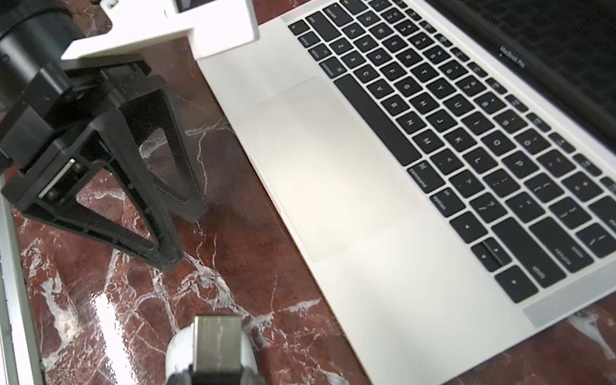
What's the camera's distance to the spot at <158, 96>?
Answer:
Around 208 millimetres.
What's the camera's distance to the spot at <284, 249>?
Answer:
Around 269 millimetres.
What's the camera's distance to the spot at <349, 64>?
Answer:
Around 337 millimetres.
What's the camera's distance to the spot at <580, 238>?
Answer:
Around 270 millimetres.
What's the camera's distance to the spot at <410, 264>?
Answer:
Around 259 millimetres.
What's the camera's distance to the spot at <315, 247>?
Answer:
Around 260 millimetres.
